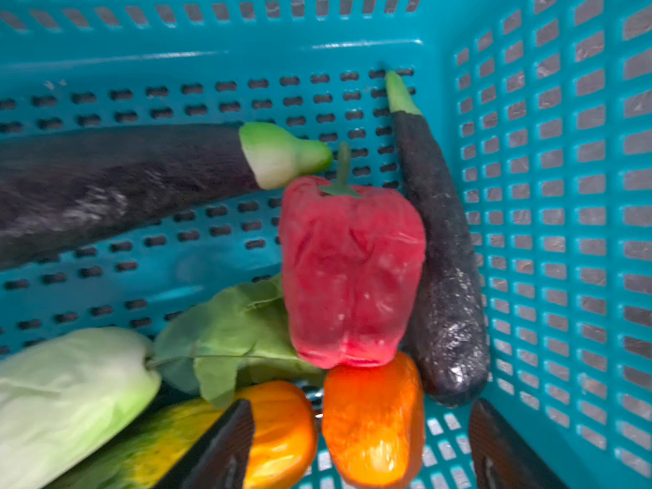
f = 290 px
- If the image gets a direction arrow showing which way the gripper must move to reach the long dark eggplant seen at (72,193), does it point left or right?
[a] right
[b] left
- [b] left
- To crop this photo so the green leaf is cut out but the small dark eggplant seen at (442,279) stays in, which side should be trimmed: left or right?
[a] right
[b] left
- [b] left
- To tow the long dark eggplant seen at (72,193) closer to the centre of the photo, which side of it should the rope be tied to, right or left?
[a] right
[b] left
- [a] right
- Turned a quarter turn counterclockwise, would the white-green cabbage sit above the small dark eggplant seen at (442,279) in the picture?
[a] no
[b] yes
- [a] no
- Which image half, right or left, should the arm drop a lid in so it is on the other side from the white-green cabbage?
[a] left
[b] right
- [b] right
